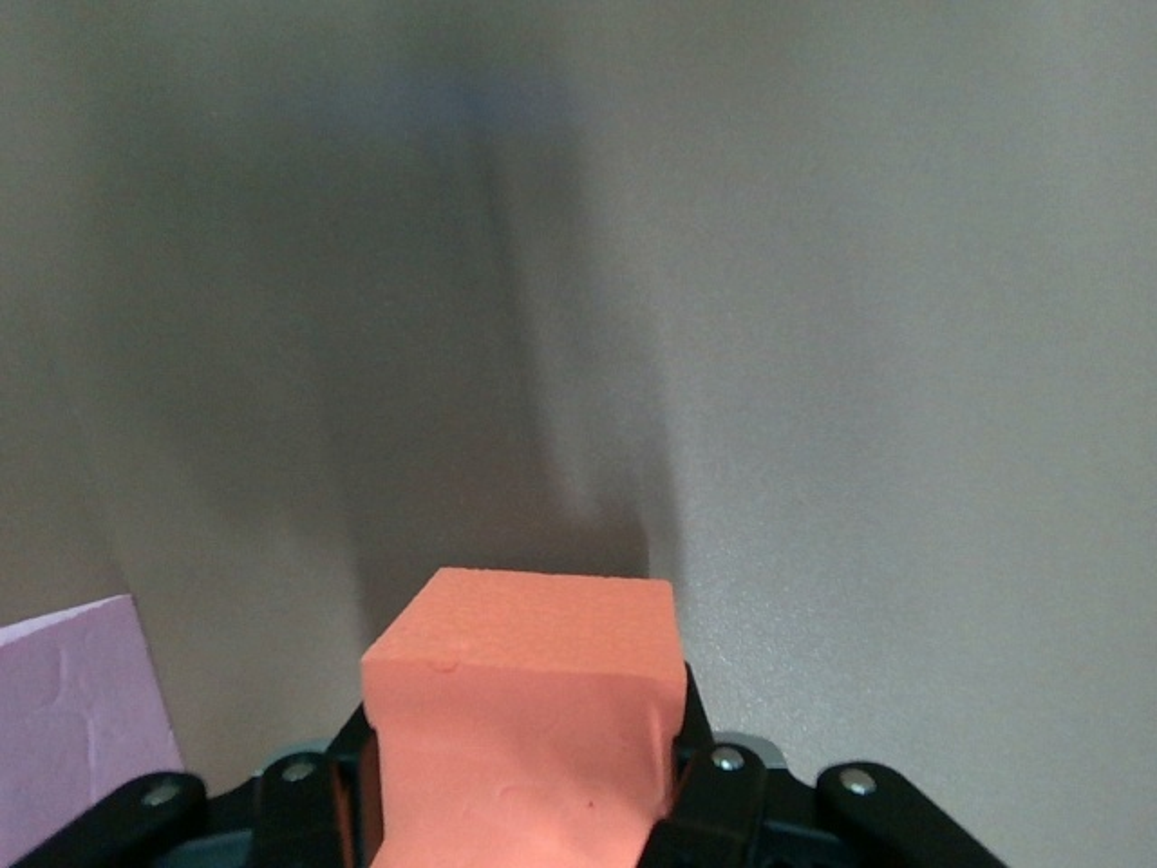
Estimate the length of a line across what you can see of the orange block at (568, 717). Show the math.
Actual size ~ 5.6 cm
Endpoints: (369, 717), (680, 717)
Size in the image = 680 - 369 = 311 px
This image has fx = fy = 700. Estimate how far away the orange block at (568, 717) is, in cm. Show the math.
Distance from the camera = focal length * actual size / size in the image = 700 * 5.6 / 311 = 12.6 cm
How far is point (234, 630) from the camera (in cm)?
19.2
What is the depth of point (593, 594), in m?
0.167
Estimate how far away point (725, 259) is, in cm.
19.4
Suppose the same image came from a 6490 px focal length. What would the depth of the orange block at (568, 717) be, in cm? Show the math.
Distance from the camera = focal length * actual size / size in the image = 6490 * 5.6 / 311 = 116.9 cm
